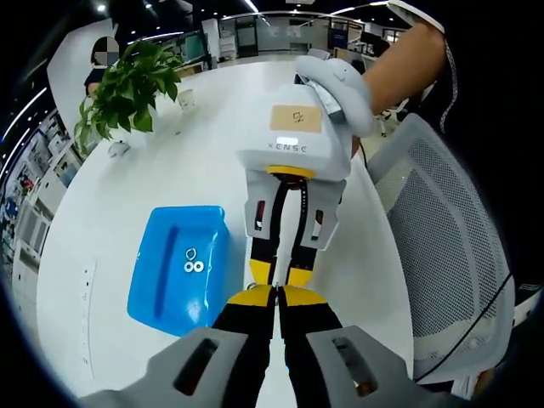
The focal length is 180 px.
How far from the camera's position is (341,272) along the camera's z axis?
0.713 ft

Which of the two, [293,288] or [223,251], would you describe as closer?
[293,288]

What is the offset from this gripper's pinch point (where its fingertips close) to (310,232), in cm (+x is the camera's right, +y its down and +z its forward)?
(2.6, -3.5, 3.4)

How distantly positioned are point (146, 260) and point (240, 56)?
20.980 feet

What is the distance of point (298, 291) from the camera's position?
10.1 cm

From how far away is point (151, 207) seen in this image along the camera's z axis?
29.7cm

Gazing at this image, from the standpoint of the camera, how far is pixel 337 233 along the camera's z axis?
252mm

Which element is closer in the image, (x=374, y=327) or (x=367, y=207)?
(x=374, y=327)

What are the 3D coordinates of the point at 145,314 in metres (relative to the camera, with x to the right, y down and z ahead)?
(-0.174, 0.148, 0.158)

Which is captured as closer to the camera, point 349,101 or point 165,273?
point 349,101

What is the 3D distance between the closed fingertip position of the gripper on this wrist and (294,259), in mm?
42

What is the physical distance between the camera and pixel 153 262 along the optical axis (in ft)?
0.680

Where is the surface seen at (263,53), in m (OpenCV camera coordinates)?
(-0.377, -4.916, 4.323)

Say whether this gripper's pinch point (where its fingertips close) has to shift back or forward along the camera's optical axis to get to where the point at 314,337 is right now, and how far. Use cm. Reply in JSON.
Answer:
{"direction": "back", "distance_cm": 6.3}

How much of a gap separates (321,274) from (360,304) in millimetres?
70

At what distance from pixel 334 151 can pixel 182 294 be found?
249 mm

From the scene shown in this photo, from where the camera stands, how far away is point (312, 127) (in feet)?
0.264

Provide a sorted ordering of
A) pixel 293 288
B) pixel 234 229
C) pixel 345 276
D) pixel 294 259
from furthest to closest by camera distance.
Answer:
pixel 234 229 → pixel 345 276 → pixel 294 259 → pixel 293 288

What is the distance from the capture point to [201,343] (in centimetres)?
4.4

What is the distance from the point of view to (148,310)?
0.169 meters

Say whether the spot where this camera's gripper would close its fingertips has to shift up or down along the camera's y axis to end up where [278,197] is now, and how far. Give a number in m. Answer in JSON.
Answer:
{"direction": "up", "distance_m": 0.065}

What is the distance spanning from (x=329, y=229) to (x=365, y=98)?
0.106 meters

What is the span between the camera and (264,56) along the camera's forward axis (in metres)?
4.298

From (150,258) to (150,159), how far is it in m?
0.325

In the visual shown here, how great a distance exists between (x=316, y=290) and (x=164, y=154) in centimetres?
46.9

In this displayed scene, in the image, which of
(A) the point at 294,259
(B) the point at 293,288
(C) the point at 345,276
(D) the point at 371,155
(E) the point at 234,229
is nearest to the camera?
(B) the point at 293,288

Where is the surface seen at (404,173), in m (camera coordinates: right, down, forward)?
(0.243, -0.058, 0.272)
